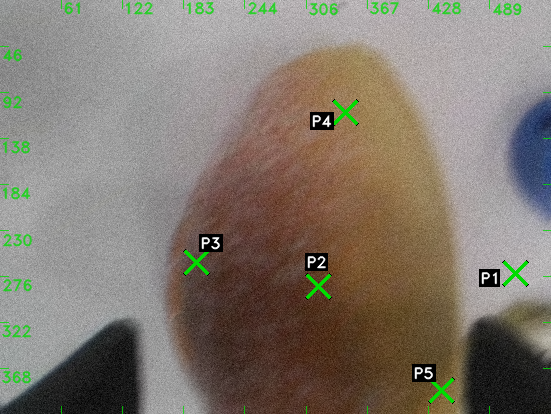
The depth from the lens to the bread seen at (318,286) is 10 cm.
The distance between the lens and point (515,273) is 18 cm.
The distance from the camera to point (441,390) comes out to 12 cm.
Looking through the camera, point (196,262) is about 12 cm away.
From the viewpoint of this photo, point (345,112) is 11 cm away.
